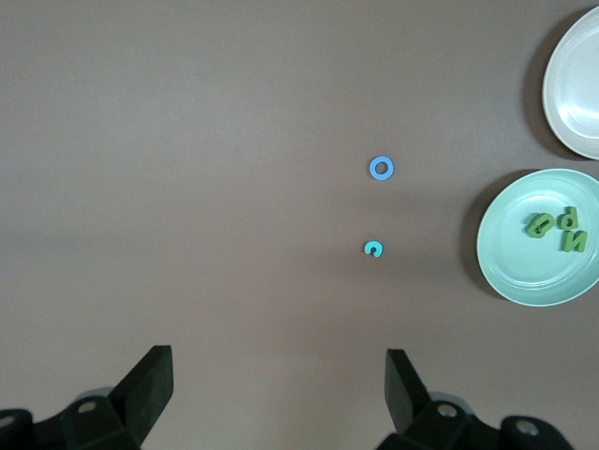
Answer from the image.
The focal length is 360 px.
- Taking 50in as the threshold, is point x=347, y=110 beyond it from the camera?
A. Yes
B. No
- B
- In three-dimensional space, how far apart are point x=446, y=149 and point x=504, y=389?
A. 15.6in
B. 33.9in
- A
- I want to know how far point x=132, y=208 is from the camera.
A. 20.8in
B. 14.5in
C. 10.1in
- A
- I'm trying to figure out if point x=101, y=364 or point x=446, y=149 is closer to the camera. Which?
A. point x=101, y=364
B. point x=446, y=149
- B
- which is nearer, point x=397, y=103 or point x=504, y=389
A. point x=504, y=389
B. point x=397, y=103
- B
